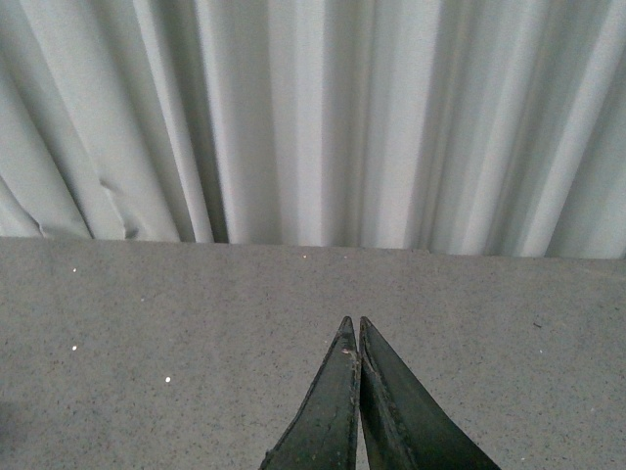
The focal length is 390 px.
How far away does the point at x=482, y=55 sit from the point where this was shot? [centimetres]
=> 50.1
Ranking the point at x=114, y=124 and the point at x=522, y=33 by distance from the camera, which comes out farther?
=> point at x=114, y=124
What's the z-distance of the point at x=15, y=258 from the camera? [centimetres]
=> 60.5
